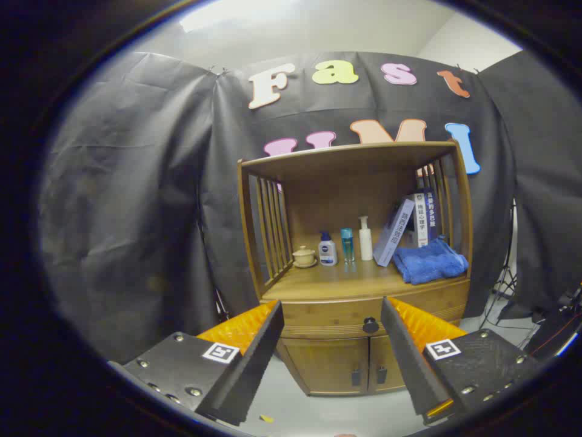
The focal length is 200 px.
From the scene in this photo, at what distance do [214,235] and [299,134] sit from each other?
1.991 feet

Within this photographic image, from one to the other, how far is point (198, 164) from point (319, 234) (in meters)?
0.639

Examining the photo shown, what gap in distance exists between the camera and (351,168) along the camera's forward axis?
59.5 cm

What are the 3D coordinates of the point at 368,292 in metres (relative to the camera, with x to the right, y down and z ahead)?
(0.174, 0.198, 0.405)

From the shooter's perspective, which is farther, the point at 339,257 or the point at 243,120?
the point at 243,120

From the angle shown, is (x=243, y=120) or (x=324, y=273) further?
(x=243, y=120)

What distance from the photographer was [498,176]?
0.560m

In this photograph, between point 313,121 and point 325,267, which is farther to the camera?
point 313,121

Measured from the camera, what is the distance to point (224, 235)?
81.5cm

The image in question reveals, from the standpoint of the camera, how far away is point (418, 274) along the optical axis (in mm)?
366

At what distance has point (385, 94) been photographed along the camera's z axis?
2.288 ft

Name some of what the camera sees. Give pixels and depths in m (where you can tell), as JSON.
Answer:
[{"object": "slim clear blue bottle", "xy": [347, 244]}, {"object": "soft blue folded towel", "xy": [430, 260], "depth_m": 0.379}, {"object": "wooden cabinet", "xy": [359, 266], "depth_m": 0.616}, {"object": "saucer", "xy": [305, 266], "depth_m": 0.694}, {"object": "drawer", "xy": [336, 319], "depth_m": 0.408}]

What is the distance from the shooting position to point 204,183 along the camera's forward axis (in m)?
0.805

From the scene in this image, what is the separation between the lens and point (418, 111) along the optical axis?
0.665m

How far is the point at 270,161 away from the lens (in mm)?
458

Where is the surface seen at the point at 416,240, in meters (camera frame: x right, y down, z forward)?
(0.395, 0.080, 0.539)

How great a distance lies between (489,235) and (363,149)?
0.869 metres

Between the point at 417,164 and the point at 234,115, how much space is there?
2.810 feet
